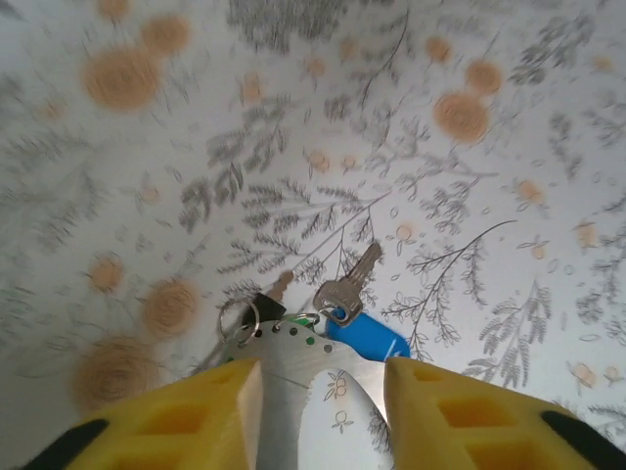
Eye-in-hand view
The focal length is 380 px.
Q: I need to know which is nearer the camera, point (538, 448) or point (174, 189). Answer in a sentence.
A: Looking at point (538, 448) and point (174, 189), the camera sits closer to point (538, 448).
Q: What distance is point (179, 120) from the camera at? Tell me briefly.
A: The camera is separated from point (179, 120) by 0.228 metres.
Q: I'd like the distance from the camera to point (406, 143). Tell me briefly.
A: Point (406, 143) has a depth from the camera of 0.248 metres.
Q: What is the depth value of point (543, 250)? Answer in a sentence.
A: The distance between the camera and point (543, 250) comes out to 0.242 metres.
